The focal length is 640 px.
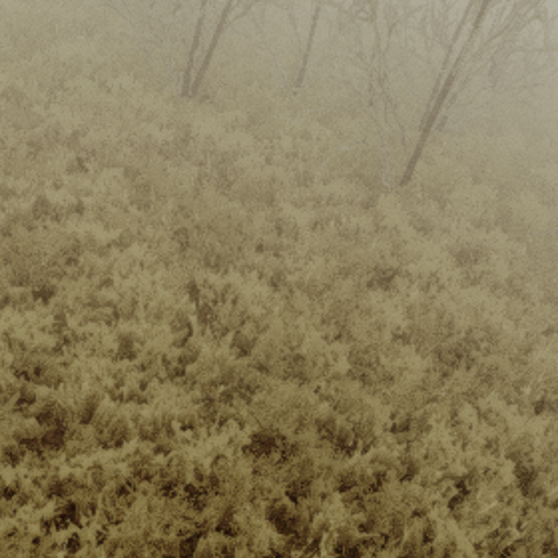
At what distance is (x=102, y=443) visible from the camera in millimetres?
5129

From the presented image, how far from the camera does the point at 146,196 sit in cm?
762

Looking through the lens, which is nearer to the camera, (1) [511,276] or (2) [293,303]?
(2) [293,303]

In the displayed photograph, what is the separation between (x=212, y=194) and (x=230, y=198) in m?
0.66

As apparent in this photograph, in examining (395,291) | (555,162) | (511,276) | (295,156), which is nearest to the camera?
(395,291)

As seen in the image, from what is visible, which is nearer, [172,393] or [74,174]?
[172,393]

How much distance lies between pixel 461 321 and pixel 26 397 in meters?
4.34

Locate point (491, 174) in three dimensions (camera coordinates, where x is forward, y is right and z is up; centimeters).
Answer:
(1046, 359, 175)

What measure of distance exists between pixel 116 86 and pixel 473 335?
19.6ft

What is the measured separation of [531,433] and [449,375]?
1.00 meters

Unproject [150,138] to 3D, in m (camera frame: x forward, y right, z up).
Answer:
(8.48, -1.65, 1.84)

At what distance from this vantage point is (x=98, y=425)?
4915mm

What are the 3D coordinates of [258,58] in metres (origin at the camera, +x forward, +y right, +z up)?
(11.58, -0.34, 3.98)

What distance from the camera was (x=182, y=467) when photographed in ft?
16.5

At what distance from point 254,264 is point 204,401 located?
2.03m

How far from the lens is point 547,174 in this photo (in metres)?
10.7

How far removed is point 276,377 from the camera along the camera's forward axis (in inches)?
235

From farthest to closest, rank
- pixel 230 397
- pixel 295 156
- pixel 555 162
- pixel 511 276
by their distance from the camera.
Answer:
pixel 555 162 → pixel 295 156 → pixel 511 276 → pixel 230 397

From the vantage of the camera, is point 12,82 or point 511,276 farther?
point 12,82

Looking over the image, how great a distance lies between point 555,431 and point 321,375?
7.72 ft

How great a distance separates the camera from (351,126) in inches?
396

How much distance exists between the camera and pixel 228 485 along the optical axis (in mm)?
4680

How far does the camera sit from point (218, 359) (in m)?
5.97
